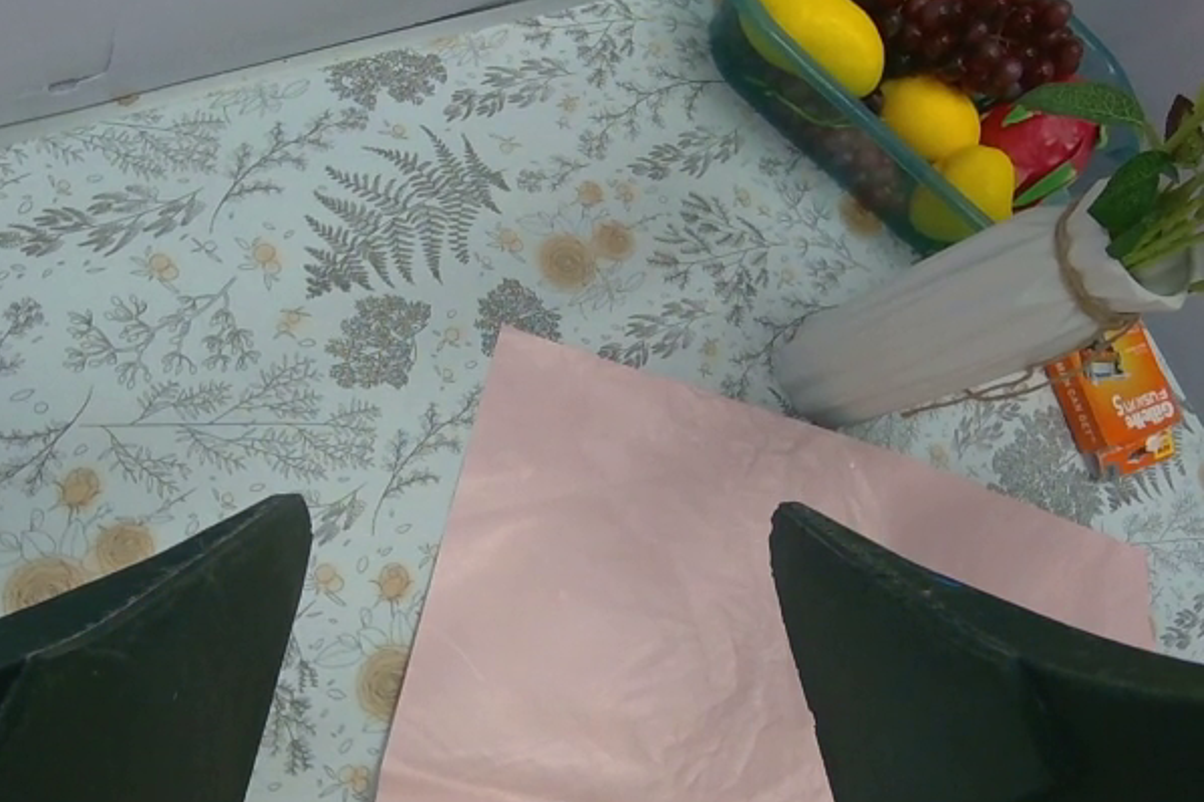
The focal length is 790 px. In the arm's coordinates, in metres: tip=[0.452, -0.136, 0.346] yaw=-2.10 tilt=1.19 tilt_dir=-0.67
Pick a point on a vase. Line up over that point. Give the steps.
Vase: at (987, 311)
Going straight down, the gripper lands at: (353, 609)
Offset right in the image: about 0.292 m
Offset up in the image: about 0.145 m
Image right, in the arm's axes = (cos(yaw), sin(yaw)) = (cos(-2.10), sin(-2.10)) = (-0.505, -0.863)
Image up, in the arm's axes = (-sin(yaw), cos(yaw)) = (0.863, -0.505)
Move = offset right * image right + offset up * image up = 0.292 * (-0.505, -0.863) + 0.145 * (0.863, -0.505) = (-0.022, -0.325) m
New position = tip + move = (0.452, -0.136) + (-0.022, -0.325) = (0.430, -0.461) m
Length of the move = sqrt((-0.022)^2 + (-0.325)^2) = 0.326 m
Already lined up (within 0.02 m)? 0.326 >= 0.02, so no
